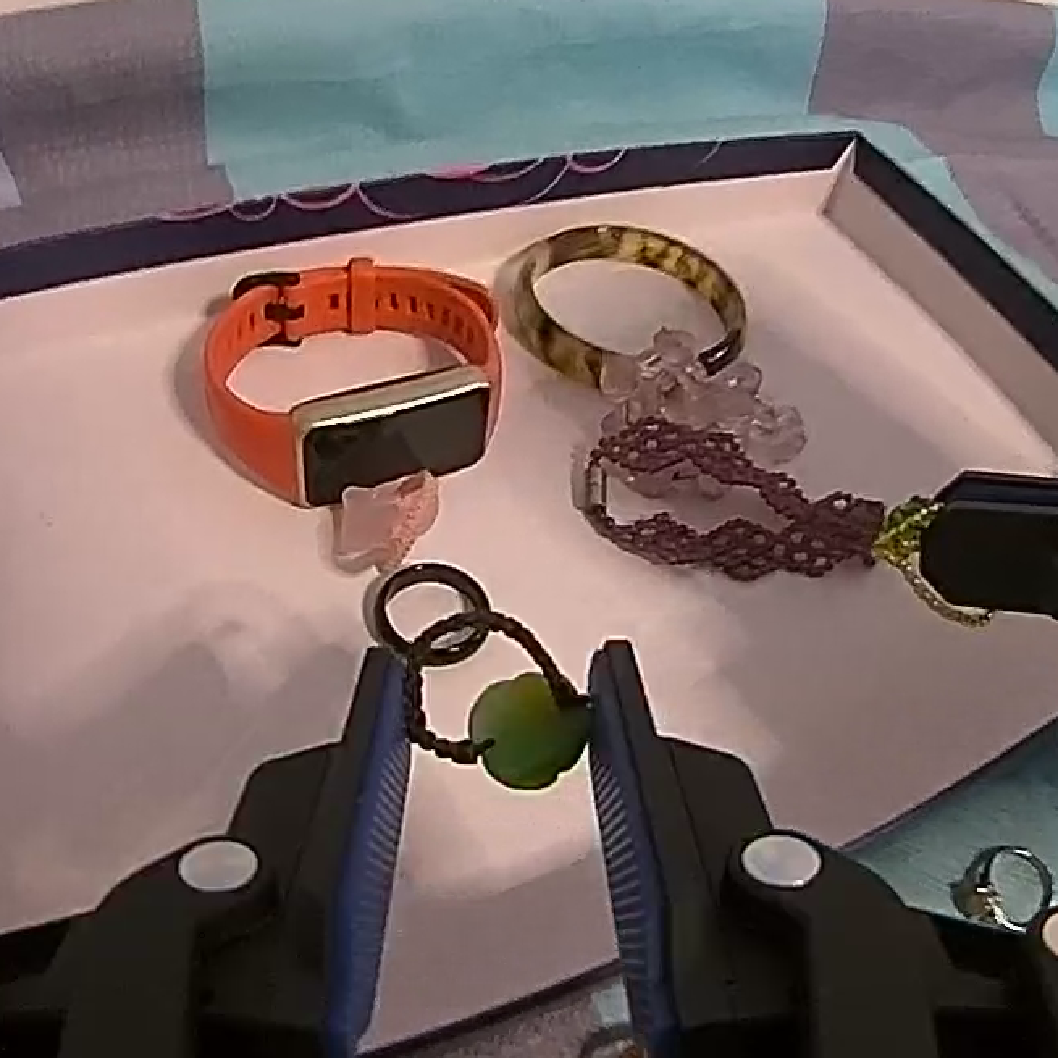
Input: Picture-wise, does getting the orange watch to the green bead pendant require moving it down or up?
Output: Down
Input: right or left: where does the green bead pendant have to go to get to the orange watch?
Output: Left
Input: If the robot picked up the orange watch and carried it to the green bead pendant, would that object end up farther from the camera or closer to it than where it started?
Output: Closer
